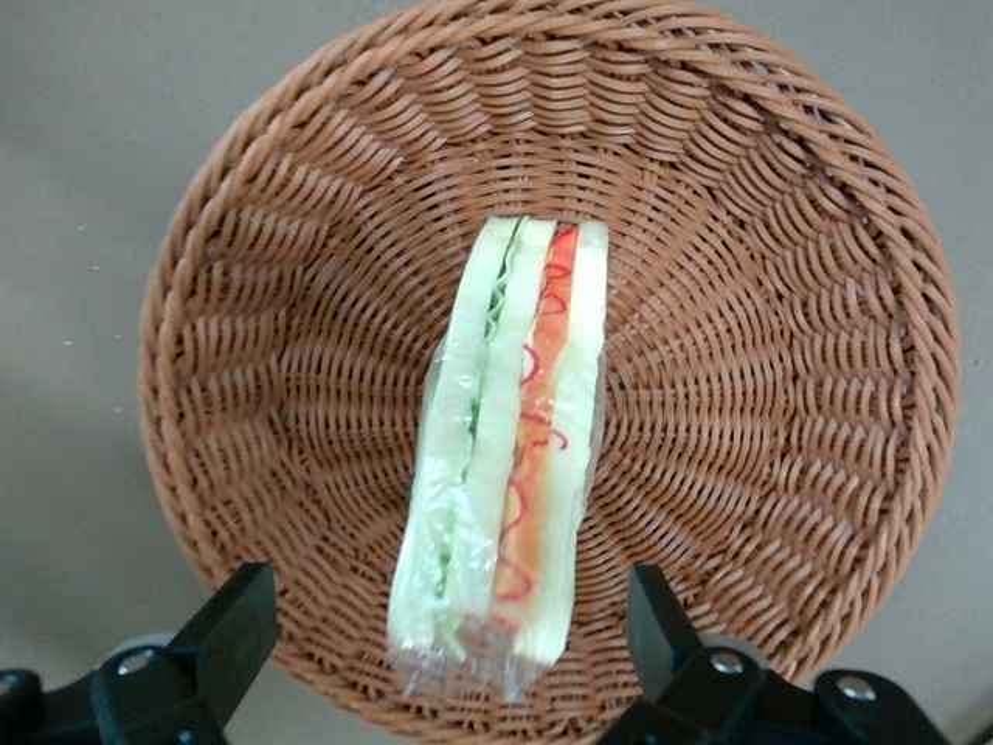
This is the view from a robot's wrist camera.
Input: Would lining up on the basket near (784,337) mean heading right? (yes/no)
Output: yes
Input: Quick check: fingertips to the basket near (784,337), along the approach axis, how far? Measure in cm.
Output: I'd say 9.6 cm.
